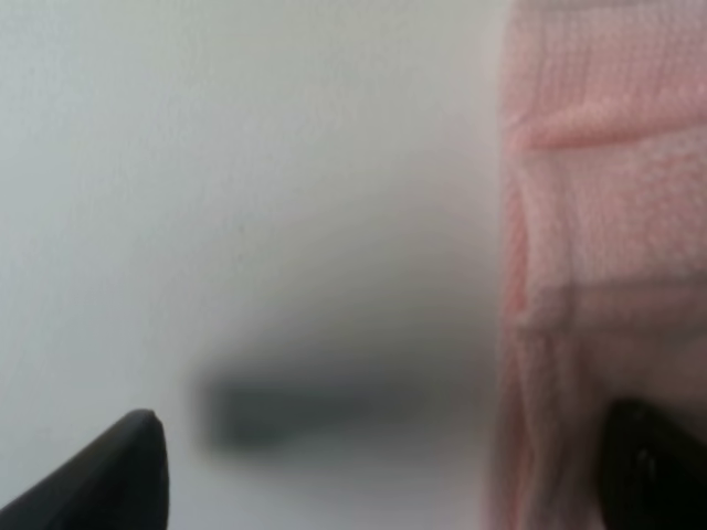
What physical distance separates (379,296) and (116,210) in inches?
1.80

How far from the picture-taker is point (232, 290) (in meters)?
0.12

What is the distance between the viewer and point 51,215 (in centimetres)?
11.3

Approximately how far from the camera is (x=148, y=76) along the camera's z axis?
0.10 metres

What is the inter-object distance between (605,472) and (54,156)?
0.10 meters

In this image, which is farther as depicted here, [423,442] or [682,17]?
[423,442]

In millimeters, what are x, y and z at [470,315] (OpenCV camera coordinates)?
(20, 9, 113)

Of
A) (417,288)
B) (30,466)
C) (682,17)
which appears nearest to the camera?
(682,17)

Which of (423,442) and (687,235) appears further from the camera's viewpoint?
(423,442)

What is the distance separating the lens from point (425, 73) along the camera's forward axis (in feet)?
0.32

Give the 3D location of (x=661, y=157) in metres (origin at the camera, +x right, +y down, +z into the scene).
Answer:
(0.045, -0.015, 0.098)

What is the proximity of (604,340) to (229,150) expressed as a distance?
67mm

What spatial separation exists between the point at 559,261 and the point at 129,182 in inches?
2.72

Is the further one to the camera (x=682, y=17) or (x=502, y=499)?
(x=502, y=499)

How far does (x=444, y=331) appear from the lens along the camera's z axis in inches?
4.52

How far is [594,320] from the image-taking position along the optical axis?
0.11 meters

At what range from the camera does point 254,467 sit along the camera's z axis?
131 millimetres

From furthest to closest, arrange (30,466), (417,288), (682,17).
(30,466), (417,288), (682,17)

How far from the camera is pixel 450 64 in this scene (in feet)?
0.32

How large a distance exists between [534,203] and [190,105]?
0.179 ft

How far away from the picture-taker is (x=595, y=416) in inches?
4.41

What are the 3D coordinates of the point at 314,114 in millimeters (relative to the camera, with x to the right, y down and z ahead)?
(-6, -22, 102)
